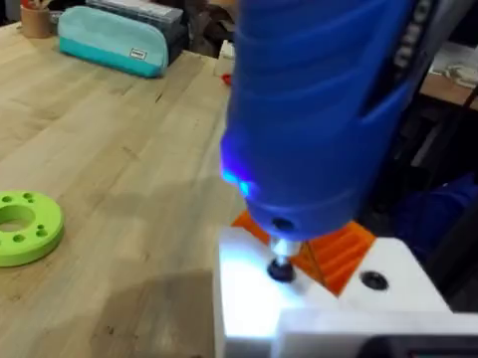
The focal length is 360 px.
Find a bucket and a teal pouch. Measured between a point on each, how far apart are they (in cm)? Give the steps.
Bucket: pixel (37, 19), depth: about 74.3 cm
Teal pouch: pixel (117, 42), depth: about 68.2 cm
Difference in the image plane: about 19.1 cm
Depth difference = 74.3 - 68.2 = 6.1 cm
Distance = sqrt(difference in the image plane^2 + depth difference^2) = sqrt(19.1^2 + 6.1^2) = 20.1 cm
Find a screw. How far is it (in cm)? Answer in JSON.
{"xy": [282, 268], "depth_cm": 9.2}
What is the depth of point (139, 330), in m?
0.291
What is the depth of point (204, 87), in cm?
72.0
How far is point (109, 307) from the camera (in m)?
0.302
